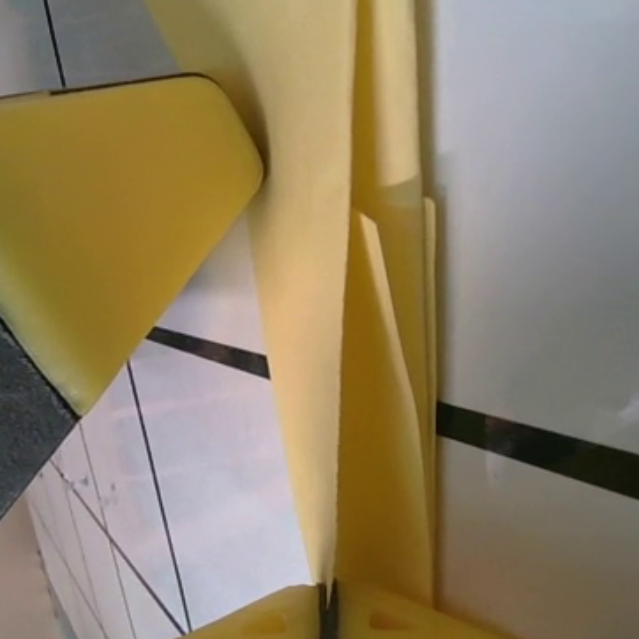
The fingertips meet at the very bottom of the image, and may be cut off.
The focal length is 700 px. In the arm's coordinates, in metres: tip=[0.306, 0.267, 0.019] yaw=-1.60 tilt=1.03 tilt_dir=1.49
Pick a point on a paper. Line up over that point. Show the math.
Paper: at (345, 292)
Spot straight below the gripper: (386, 599)
Gap right in the picture: about -0.003 m
Gap up in the picture: about 0.044 m
Picture right, in the arm's axes = (cos(yaw), sin(yaw)) = (cos(-1.60), sin(-1.60)) = (-0.029, -1.000)
Picture up, in the arm's axes = (-sin(yaw), cos(yaw)) = (1.000, -0.029)
Move = gap right * picture right + gap up * picture up = -0.003 * (-0.029, -1.000) + 0.044 * (1.000, -0.029) = (0.044, 0.002) m
Goal = tip + move = (0.306, 0.267) + (0.044, 0.002) = (0.350, 0.269) m
Length of the move = sqrt(0.044^2 + 0.002^2) = 0.044 m
Lined up before moving (within 0.02 m)? 0.044 >= 0.02, so no
